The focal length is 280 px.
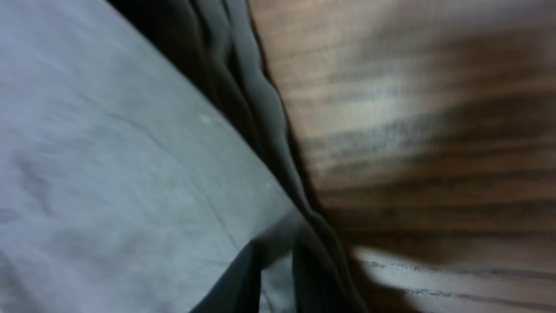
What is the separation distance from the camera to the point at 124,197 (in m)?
0.127

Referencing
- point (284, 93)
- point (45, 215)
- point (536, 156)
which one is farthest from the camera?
point (45, 215)

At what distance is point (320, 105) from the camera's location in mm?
91

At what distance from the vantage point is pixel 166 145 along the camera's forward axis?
11.0 cm

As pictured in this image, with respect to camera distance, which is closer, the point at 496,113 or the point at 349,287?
the point at 496,113

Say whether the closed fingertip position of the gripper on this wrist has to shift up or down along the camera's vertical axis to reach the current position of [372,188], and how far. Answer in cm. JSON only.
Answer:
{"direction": "up", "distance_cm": 2.4}

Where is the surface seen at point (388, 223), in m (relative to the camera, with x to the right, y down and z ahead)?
(0.037, 0.022, 0.091)

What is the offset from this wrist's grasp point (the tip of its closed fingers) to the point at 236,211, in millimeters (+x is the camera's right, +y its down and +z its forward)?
(-14, -14, 8)

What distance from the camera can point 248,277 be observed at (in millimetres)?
71

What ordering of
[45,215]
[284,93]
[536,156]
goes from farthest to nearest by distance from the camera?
[45,215]
[284,93]
[536,156]

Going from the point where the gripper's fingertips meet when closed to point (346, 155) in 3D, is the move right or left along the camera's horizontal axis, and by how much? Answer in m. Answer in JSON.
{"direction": "right", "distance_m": 0.023}

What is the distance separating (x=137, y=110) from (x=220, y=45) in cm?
4.4

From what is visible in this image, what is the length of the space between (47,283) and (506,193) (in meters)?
0.224

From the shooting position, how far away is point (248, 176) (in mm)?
99

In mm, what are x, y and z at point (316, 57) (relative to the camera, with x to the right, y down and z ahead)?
(13, -30, 88)

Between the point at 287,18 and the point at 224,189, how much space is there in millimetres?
62

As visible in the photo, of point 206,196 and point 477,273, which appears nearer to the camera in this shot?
point 477,273

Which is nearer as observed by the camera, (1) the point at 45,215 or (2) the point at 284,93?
(2) the point at 284,93

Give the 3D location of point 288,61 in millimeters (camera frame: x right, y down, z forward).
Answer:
(4, -31, 92)

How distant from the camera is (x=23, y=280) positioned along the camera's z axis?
0.170 metres

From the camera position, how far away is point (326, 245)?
0.322ft

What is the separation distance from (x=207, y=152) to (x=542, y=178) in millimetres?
98

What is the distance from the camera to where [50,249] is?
159 millimetres

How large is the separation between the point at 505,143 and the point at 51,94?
0.176 meters

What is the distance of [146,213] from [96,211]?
3.5 cm

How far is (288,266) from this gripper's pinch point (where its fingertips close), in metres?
0.007

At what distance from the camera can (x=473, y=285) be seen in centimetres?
8.4
